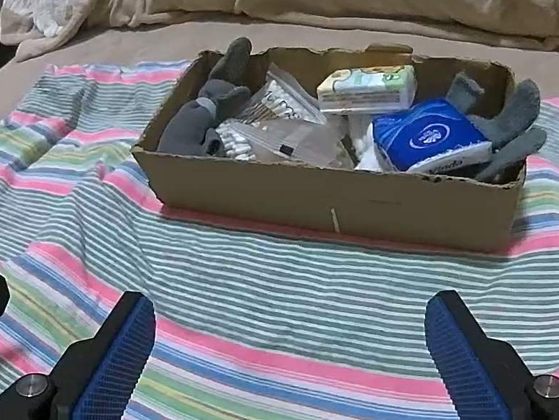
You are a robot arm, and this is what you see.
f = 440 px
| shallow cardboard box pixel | [333, 203] |
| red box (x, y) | Not in this picture. |
